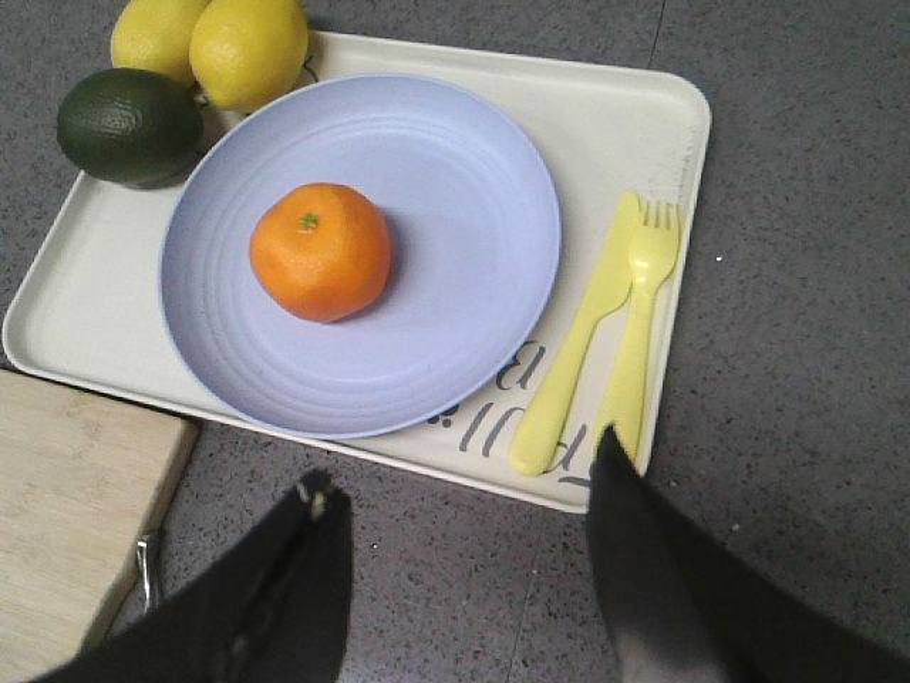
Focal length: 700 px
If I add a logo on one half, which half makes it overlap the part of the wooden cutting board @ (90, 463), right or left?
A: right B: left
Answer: B: left
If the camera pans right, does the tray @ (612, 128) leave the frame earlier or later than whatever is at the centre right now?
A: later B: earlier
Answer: A: later
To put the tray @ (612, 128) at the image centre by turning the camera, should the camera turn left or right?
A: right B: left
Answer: A: right
